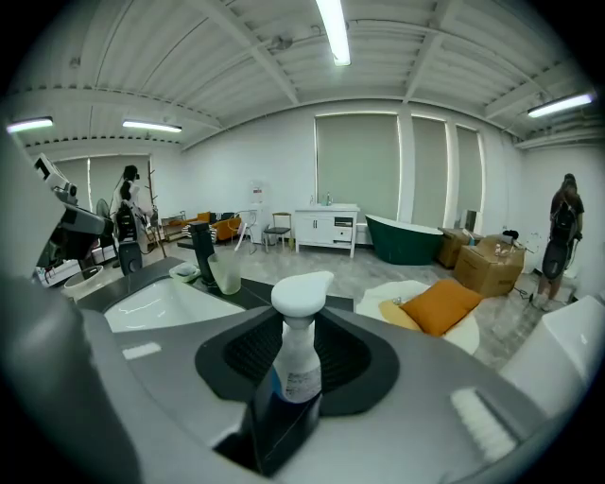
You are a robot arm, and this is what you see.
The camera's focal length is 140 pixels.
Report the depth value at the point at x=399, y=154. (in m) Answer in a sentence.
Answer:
The point at x=399, y=154 sits about 2.0 m away.
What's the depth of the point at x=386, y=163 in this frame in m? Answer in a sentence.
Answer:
Its depth is about 2.1 m.
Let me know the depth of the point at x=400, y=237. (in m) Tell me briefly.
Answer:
Looks like 1.7 m.
